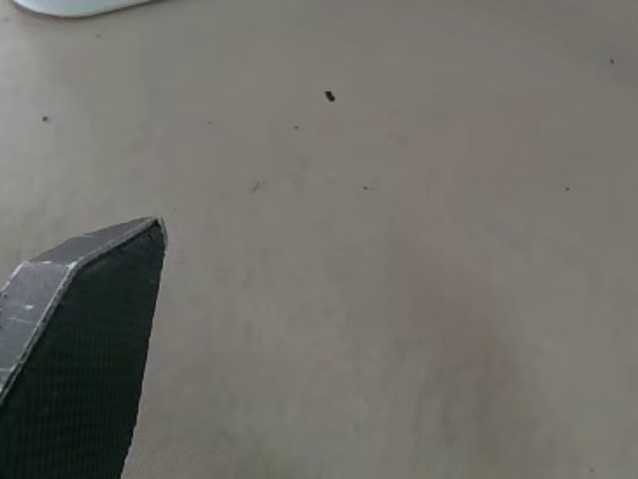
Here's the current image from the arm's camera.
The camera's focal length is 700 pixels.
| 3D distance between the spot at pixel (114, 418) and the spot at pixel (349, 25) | 14.5 cm |
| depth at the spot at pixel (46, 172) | 15.8 cm |
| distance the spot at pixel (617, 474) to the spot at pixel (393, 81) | 10.9 cm |
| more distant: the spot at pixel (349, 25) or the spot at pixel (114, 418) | The spot at pixel (349, 25) |
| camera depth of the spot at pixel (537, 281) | 15.4 cm |
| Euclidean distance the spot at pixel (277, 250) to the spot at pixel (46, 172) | 5.6 cm |
